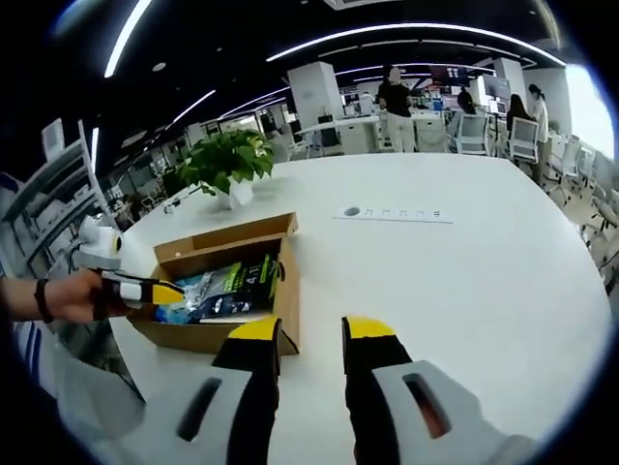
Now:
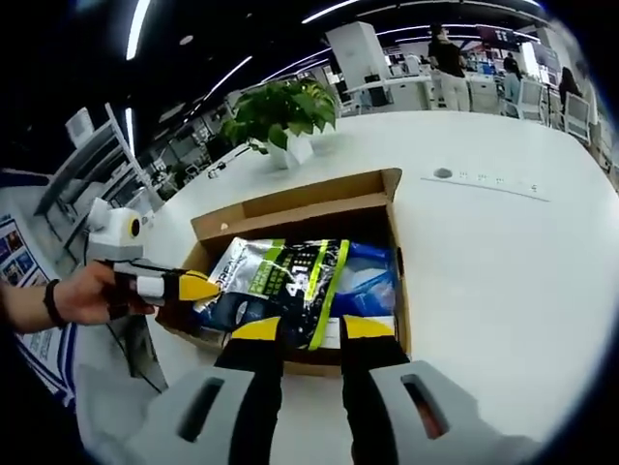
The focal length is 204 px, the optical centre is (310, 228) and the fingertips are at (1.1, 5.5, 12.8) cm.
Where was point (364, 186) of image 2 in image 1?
[281, 225]
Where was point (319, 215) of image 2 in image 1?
[240, 246]
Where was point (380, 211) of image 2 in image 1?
[278, 243]
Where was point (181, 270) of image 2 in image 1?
[154, 280]
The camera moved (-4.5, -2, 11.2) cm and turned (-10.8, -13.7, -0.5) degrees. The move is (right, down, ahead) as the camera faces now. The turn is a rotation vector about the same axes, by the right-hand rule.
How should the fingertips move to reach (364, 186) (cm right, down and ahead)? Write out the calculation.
Match in image 1: (281, 225)
Lens distortion: small
With the camera's turn undone = (281, 225) rotated by (10.8, 13.7, 0.5) degrees = (330, 186)
Parallax in x = 330 - 364 = -34 px
Pixels from centre = 330 - 310 = 20 px
Depth = (focal length * move right - pixels from centre * move ahead) / parallax = (204 * (-4.5) - 20 * 11.2) / (-34) = (-918 - 224) / (-34) = -1142 / (-34) = 33.6 cm
Right of the camera: about 9.2 cm
Down from the camera: about -7.2 cm
From the fingertips = (right, down, depth) - fingertips = (9.2, -7.2, 33.6) - (1.1, 5.5, 12.8) = (8.1, -12.7, 20.8) cm
Is that point where the fingertips would close? no
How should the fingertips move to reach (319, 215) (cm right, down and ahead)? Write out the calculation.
Match in image 1: (240, 246)
Lens distortion: too large to triangulate
Depth: about 22.2 cm
Right of the camera = (x - centre x) * depth / focal length = (319 - 310) * 22.2 / 204 = 1.0 cm
Down from the camera = (y - centre y) * depth / focal length = (215 - 228) * 22.2 / 204 = -1.4 cm
From the fingertips = (right, down, depth) - fingertips = (1.0, -1.4, 22.2) - (1.1, 5.5, 12.8) = (-0.1, -6.9, 9.4) cm
Is that point where the fingertips would close? no
